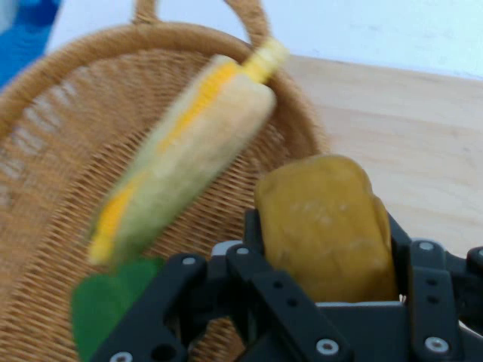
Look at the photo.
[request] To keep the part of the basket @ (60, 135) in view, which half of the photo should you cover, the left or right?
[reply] right
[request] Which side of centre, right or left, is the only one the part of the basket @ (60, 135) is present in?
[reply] left
